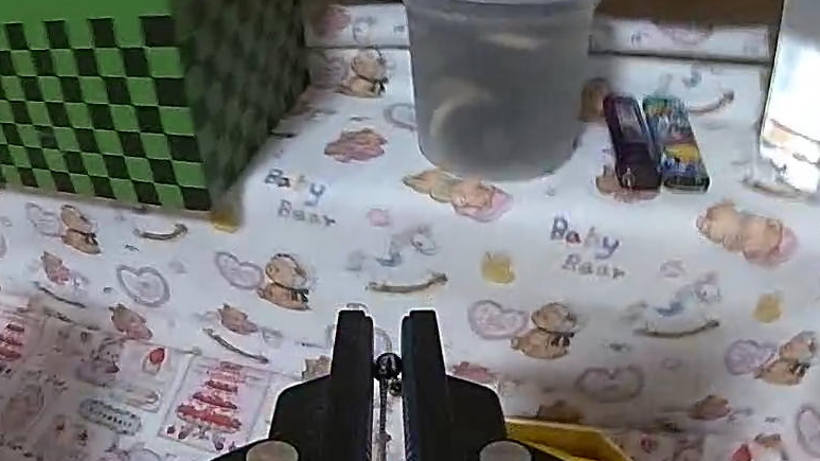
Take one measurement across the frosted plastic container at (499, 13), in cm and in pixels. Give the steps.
Physical size: about 7.8 cm
Opposite edges: (411, 51), (586, 63)
Size in the image = sqrt((586 - 411)^2 + (63 - 51)^2) = 175 px
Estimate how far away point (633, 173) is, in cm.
28.1
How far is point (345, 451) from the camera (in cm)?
8.3
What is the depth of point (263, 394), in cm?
35.3
